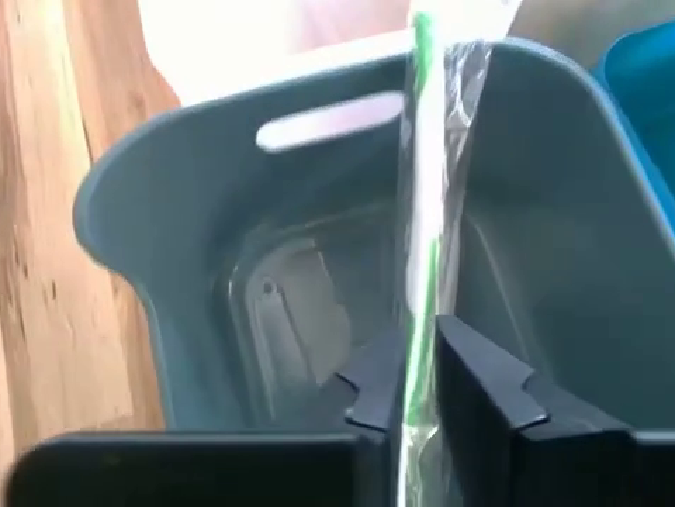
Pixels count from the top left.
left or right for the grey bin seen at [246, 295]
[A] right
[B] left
[B] left

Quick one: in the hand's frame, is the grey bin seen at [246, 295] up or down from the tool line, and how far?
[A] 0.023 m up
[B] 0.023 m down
[B] 0.023 m down

